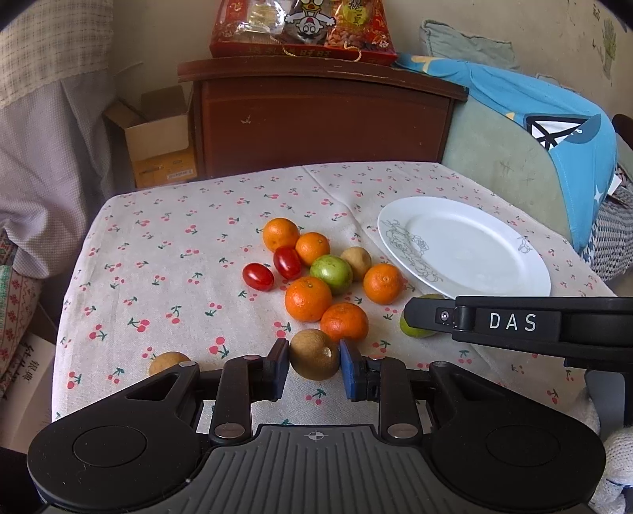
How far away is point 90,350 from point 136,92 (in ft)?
2.417

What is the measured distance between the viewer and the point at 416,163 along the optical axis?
0.492m

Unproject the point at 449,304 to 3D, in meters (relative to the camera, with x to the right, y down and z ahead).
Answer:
(0.068, 0.016, 0.141)

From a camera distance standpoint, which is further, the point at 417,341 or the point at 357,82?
the point at 357,82

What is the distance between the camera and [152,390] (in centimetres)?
7.6

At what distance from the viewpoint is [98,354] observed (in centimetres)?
16.0

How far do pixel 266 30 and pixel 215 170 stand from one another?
1.076 feet

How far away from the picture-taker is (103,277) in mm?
216

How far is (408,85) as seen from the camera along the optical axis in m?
0.393

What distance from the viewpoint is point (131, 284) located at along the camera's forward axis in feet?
0.707

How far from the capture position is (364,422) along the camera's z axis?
0.152 meters

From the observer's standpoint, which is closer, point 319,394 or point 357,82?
point 319,394

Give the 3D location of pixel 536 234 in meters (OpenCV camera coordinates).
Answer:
(0.314, -0.057, 0.336)

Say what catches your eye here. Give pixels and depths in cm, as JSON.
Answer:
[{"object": "cherry-print cloth", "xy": [166, 253], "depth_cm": 25.1}, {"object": "green fruit", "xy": [331, 274], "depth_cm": 21.5}, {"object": "brown fruit", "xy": [315, 354], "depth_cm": 13.9}, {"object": "brown wooden cabinet", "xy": [317, 119], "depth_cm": 40.5}, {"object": "cardboard box", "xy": [158, 138], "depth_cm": 43.9}, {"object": "plate", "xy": [463, 246], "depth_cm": 29.4}]

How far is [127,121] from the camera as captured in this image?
1.488 feet

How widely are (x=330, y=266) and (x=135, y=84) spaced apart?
0.766m

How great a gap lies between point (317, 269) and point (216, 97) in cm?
30.1

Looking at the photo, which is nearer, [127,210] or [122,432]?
[122,432]
